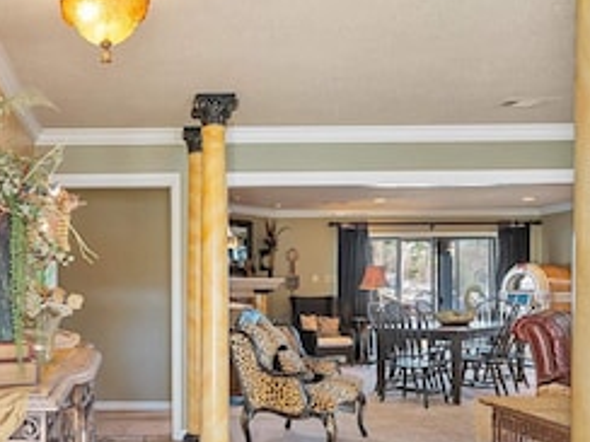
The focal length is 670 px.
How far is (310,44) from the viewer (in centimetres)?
372

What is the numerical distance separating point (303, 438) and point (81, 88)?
10.7 feet

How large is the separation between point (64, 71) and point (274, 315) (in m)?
7.42

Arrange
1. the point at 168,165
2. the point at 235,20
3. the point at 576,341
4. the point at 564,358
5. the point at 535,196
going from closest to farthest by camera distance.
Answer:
the point at 576,341 < the point at 235,20 < the point at 564,358 < the point at 168,165 < the point at 535,196

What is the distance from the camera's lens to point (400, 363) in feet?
28.5

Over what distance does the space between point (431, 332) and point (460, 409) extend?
2.61 feet

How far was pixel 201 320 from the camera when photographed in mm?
4466

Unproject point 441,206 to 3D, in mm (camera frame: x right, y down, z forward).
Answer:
(1958, -156, 10865)

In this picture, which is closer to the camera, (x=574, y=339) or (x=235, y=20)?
(x=574, y=339)

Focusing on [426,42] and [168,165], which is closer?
[426,42]

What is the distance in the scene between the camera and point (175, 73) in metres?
3.98

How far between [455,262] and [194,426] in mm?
7808

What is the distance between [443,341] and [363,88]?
13.0 feet

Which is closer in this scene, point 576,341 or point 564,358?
point 576,341

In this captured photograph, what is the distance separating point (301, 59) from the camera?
3944 mm

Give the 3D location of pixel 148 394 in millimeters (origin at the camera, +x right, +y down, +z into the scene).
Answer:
(-1514, 1816, 6771)

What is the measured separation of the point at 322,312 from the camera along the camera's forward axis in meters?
11.1

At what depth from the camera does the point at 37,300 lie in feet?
6.30

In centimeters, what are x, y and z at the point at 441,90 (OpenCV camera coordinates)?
(84, -80, 481)

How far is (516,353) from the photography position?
8552mm

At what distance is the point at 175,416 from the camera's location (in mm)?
5196

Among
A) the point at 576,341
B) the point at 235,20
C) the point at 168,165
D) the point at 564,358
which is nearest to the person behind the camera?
the point at 576,341

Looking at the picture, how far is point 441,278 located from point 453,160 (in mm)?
6467
